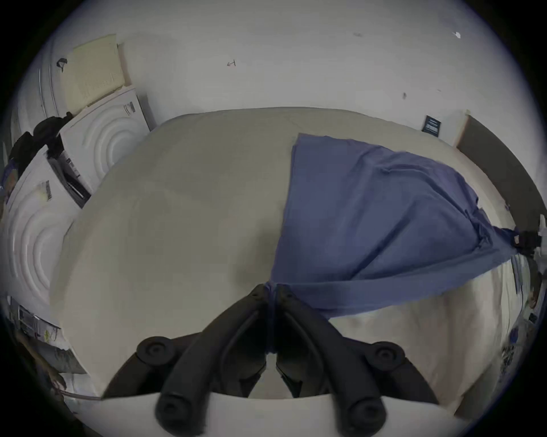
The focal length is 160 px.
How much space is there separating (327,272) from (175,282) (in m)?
0.20

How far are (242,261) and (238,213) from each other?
0.272ft

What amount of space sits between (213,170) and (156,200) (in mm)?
144

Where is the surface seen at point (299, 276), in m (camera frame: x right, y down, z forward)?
(0.030, 0.068, 0.180)

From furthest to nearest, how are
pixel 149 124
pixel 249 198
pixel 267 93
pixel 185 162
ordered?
1. pixel 149 124
2. pixel 267 93
3. pixel 185 162
4. pixel 249 198

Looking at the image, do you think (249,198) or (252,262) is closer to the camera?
(252,262)

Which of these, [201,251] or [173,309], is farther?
[201,251]

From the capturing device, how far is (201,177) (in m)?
0.32

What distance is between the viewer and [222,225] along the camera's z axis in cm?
23.9

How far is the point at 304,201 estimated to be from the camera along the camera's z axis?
0.838ft

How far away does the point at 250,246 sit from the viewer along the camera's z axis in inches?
8.49

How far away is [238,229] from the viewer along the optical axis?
234 mm

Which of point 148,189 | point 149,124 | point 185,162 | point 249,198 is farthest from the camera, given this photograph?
point 149,124

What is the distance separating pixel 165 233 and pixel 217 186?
130 millimetres

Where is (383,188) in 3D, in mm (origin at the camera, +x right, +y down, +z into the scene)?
(205, -58, 254)

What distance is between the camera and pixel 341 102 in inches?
26.62

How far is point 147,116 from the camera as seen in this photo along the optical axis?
0.76 meters

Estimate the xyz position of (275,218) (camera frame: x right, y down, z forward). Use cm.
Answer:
(0.2, 0.0, 24.3)

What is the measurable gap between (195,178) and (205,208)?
0.10 metres

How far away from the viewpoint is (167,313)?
15.8 cm

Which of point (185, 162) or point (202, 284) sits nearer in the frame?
point (202, 284)

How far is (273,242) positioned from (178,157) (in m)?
0.38

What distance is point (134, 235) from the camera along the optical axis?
23.3 centimetres
